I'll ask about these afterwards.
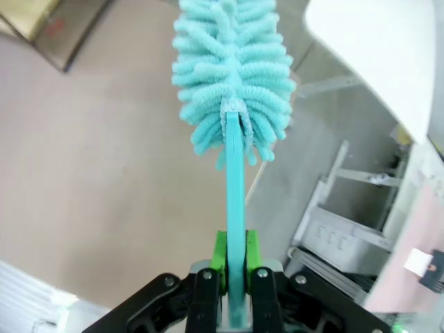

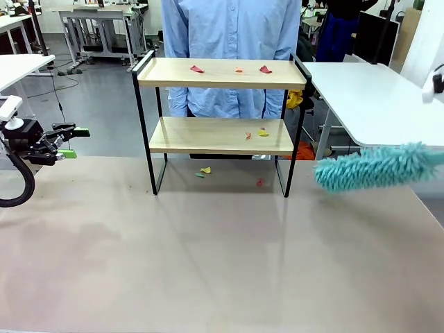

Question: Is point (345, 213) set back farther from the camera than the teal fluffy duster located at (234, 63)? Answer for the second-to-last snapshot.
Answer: Yes

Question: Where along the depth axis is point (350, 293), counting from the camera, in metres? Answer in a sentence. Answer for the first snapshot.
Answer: The scene depth at point (350, 293) is 1.04 m.

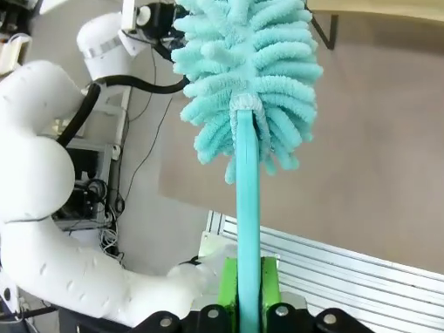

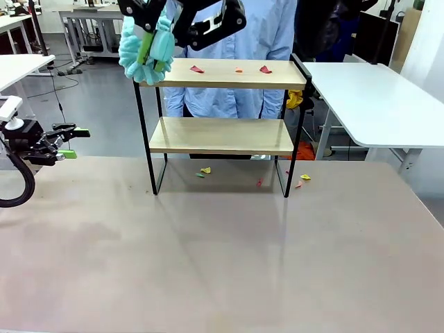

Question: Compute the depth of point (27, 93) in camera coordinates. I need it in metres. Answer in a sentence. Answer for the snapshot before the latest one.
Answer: From the lens, point (27, 93) is about 0.40 m away.

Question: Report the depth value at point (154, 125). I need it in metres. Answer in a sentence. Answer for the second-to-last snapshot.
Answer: The picture puts point (154, 125) at a depth of 2.10 m.

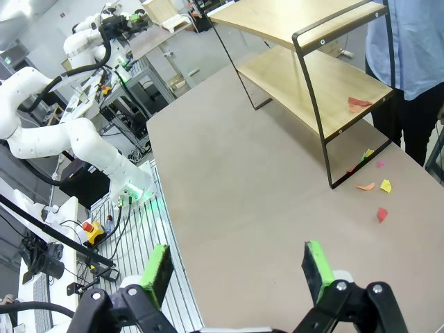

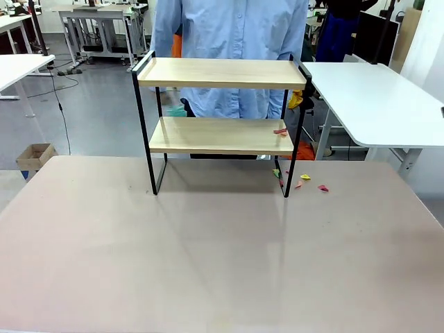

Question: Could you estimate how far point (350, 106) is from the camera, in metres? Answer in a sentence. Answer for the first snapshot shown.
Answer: The distance from the camera to point (350, 106) is 1.59 m.

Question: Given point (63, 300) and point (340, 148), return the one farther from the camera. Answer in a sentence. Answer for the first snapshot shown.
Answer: Of point (63, 300) and point (340, 148), the more remote from the camera is point (340, 148).

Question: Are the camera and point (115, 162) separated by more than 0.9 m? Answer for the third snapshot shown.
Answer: Yes

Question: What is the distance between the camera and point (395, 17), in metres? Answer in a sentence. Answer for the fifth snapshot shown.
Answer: In camera coordinates, point (395, 17) has a depth of 0.43 m.

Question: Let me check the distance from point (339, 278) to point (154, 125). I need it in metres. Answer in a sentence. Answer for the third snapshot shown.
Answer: distance from point (339, 278) to point (154, 125) is roughly 1.68 m

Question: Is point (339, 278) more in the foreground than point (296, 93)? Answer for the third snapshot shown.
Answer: No

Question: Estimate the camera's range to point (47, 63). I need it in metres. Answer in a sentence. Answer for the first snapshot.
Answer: The distance between the lens and point (47, 63) is 0.33 m.

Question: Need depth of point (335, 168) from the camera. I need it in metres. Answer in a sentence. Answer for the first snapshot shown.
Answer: The camera's distance to point (335, 168) comes out to 1.55 m.

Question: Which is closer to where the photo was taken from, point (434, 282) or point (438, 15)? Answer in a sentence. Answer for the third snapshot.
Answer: Looking at point (434, 282) and point (438, 15), the camera sits closer to point (438, 15).

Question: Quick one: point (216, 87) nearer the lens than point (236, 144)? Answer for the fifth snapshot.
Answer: No

